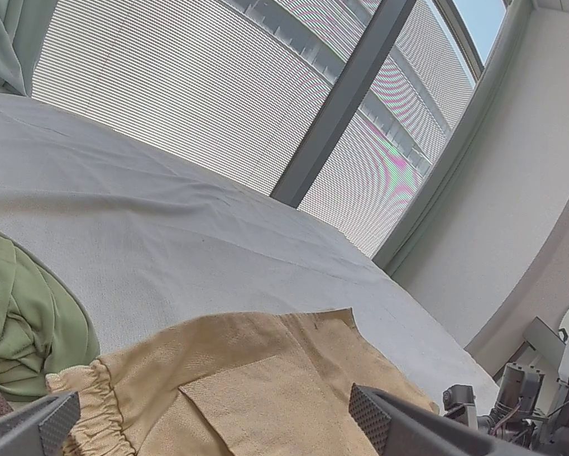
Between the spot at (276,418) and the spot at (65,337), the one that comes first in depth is the spot at (65,337).
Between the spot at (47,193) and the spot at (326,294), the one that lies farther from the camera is the spot at (326,294).
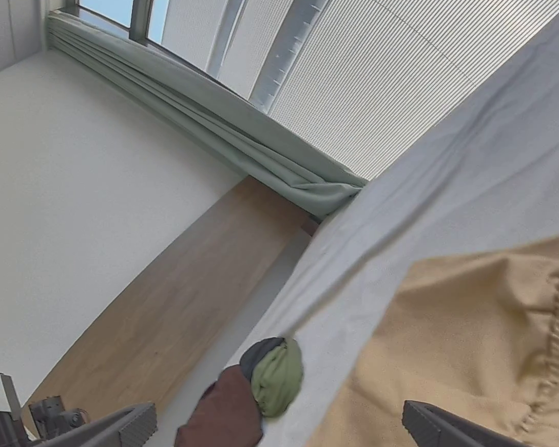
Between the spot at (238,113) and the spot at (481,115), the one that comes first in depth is the spot at (481,115).
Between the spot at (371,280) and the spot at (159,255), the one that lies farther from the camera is the spot at (159,255).
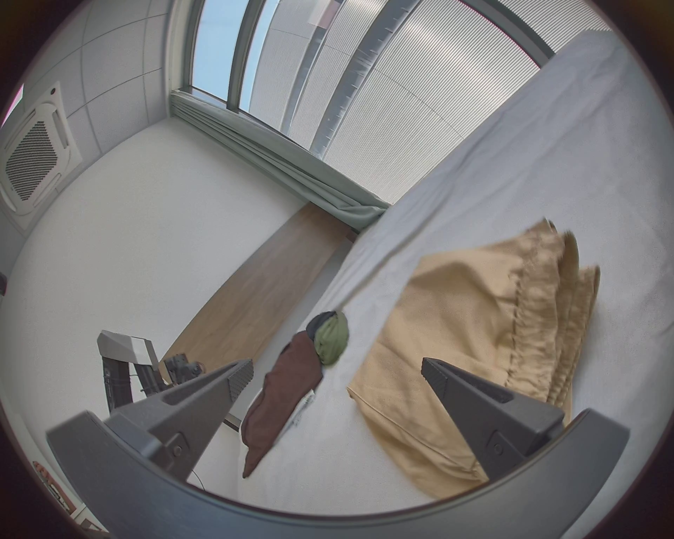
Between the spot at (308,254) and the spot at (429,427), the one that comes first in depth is the spot at (429,427).
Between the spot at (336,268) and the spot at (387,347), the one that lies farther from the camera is the spot at (336,268).
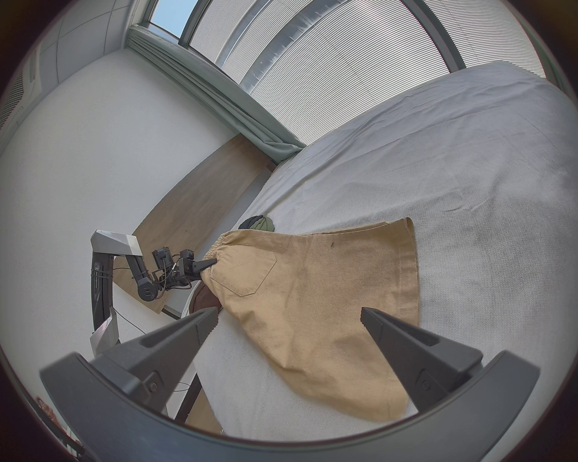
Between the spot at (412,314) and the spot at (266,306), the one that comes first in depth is the spot at (412,314).
